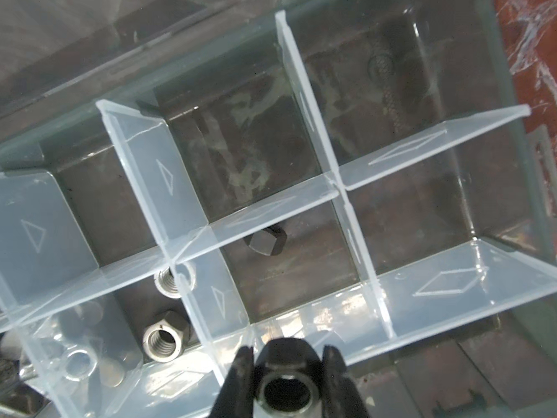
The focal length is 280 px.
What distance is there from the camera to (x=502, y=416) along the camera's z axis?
13.3 cm

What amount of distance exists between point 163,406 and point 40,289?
7.8 cm

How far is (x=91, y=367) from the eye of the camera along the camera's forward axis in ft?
0.489

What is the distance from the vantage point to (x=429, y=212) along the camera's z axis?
162mm

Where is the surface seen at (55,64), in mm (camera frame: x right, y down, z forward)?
(-124, -75, 157)

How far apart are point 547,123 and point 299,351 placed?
0.586 feet

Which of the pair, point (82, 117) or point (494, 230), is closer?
point (82, 117)

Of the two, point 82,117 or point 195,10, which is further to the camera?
point 195,10

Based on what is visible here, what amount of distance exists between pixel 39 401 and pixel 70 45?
193 millimetres

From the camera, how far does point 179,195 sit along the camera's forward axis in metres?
0.142

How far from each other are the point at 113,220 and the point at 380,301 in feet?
0.503

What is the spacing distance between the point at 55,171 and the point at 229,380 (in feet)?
0.516

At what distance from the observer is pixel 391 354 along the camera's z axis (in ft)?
0.595

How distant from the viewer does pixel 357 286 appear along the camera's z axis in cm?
16.5

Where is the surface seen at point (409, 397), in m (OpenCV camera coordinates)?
(0.073, 0.097, 0.159)

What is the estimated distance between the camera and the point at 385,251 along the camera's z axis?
0.167m

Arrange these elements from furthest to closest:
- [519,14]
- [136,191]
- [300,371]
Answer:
[519,14] > [136,191] > [300,371]

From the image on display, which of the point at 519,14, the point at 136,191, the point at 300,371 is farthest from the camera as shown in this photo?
the point at 519,14

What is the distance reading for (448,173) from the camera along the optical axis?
0.157 meters

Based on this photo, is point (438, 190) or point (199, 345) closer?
point (438, 190)

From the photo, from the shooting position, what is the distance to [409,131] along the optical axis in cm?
15.4

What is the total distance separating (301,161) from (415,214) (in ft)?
0.238

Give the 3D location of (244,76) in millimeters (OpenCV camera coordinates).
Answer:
(-18, -67, 150)
